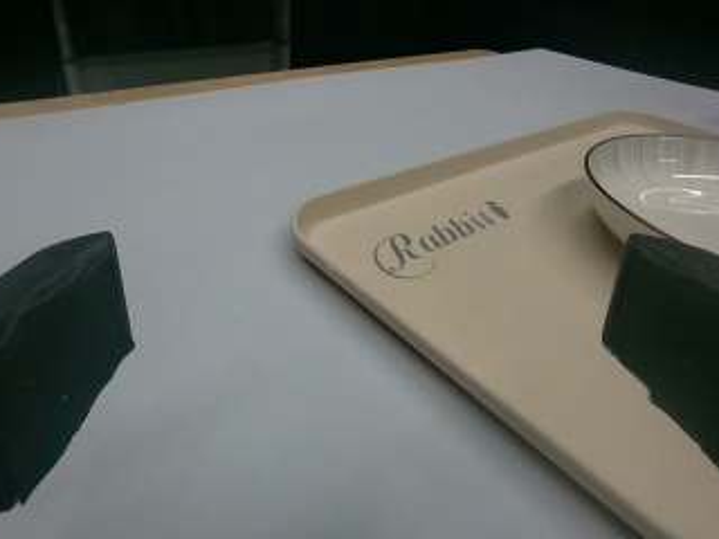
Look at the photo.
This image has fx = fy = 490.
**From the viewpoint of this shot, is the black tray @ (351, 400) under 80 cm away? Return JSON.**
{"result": null}

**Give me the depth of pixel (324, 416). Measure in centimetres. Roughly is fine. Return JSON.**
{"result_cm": 16}

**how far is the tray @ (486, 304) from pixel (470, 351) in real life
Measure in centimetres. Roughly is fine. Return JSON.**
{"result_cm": 3}

